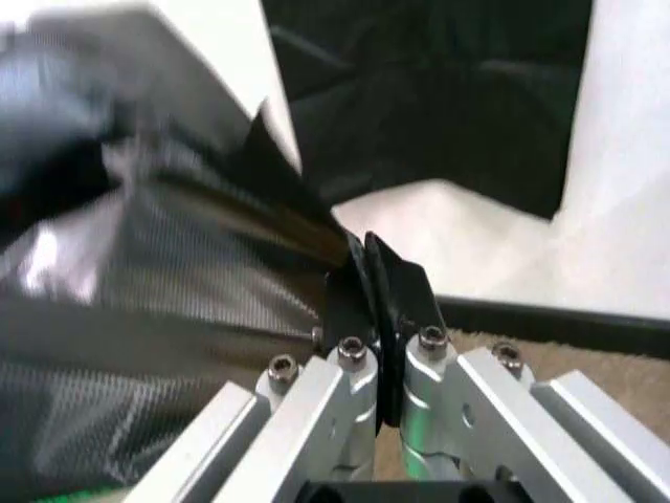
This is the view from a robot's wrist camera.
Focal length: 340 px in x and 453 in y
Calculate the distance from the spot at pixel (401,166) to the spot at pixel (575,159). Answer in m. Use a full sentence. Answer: The estimated distance from the spot at pixel (575,159) to the spot at pixel (401,166) is 0.190 meters.
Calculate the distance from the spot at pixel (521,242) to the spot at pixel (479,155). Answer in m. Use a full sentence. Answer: The estimated distance from the spot at pixel (479,155) to the spot at pixel (521,242) is 0.130 meters.
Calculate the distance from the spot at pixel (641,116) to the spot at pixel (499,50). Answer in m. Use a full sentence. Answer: The estimated distance from the spot at pixel (499,50) to the spot at pixel (641,116) is 0.158 meters.
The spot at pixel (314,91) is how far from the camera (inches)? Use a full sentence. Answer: The spot at pixel (314,91) is at a depth of 15.3 inches.
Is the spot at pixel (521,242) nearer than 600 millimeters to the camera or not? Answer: Yes.
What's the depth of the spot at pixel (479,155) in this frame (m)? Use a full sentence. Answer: In camera coordinates, the spot at pixel (479,155) has a depth of 0.371 meters.
